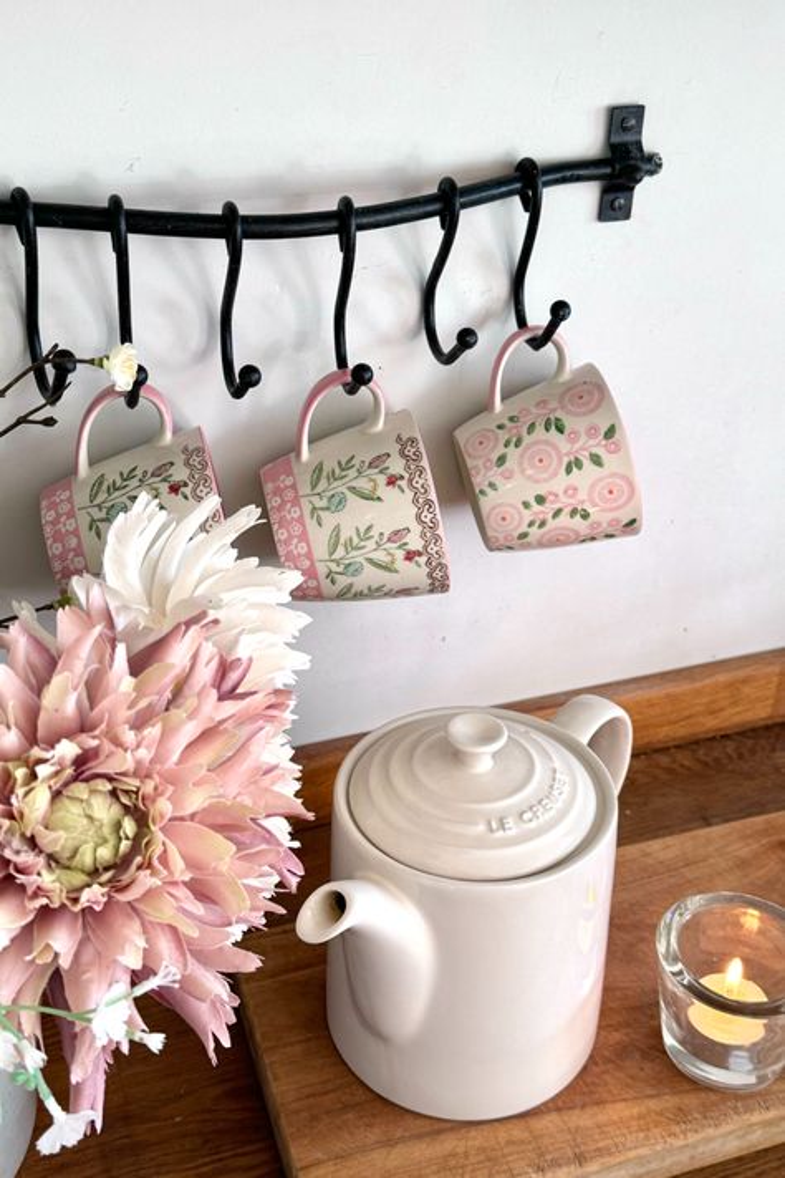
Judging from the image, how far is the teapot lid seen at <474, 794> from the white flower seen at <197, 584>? It's about 16.1 cm.
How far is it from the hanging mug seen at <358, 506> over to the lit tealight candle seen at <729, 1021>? They're about 28.9 cm apart.
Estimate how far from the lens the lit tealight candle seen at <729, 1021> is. Roughly 85.5 cm from the viewpoint.
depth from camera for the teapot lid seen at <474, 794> About 81.7 cm from the camera.
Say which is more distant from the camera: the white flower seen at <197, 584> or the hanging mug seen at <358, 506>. Looks like the hanging mug.
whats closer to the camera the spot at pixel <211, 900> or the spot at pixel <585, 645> The spot at pixel <211, 900>.
